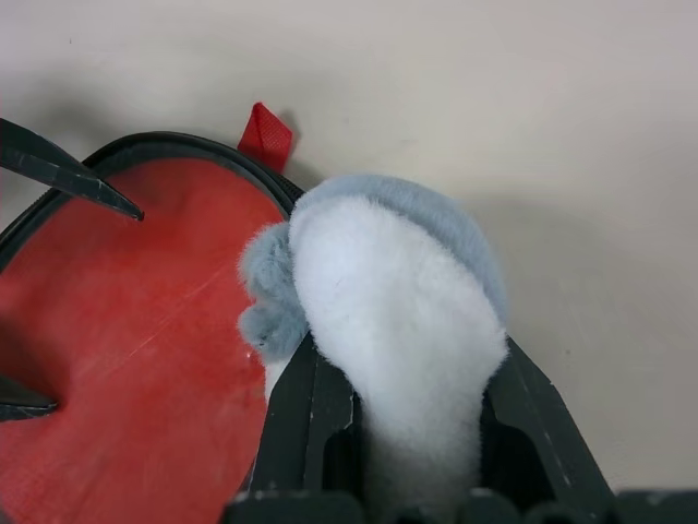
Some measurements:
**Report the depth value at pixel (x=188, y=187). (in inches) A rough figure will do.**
About 7 in from the camera.

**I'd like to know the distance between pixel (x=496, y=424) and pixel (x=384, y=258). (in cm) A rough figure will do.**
Best guess: 3 cm.

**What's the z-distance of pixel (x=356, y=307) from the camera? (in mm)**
Close to 63 mm.

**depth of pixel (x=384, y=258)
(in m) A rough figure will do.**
It's roughly 0.06 m from the lens.

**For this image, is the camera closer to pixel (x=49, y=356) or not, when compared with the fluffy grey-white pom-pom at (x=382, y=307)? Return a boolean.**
false

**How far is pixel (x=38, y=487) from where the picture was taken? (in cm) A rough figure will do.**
Pixel (x=38, y=487) sits about 15 cm away.

